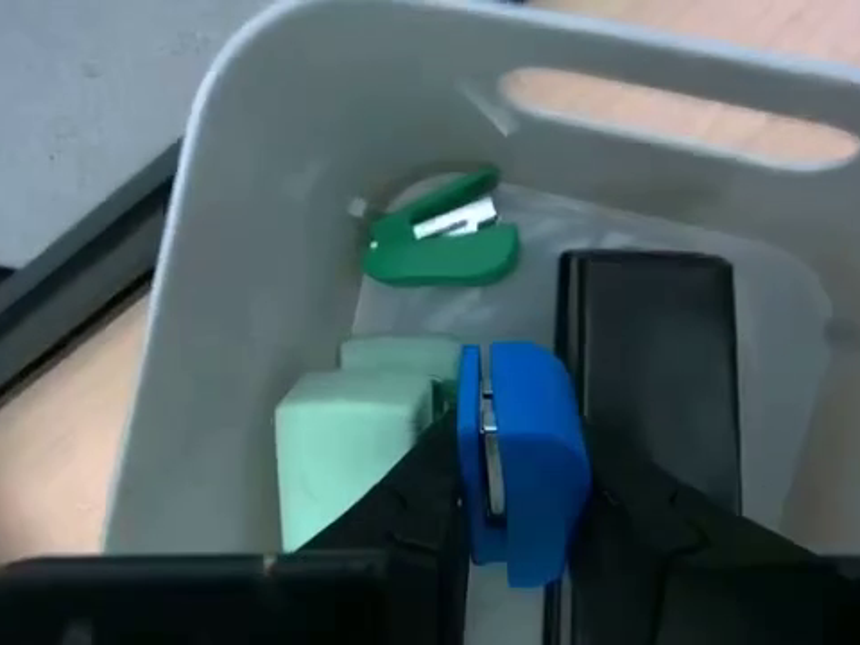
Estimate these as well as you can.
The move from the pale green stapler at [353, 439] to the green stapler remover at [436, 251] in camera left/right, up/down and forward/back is 0.014 meters right, 0.039 meters up and 0.035 meters forward.
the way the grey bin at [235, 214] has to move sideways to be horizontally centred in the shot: right.
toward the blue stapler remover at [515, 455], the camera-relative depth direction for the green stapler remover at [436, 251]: closer
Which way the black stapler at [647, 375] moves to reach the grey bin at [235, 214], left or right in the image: left.
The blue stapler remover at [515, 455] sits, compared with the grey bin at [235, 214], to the right in the photo.
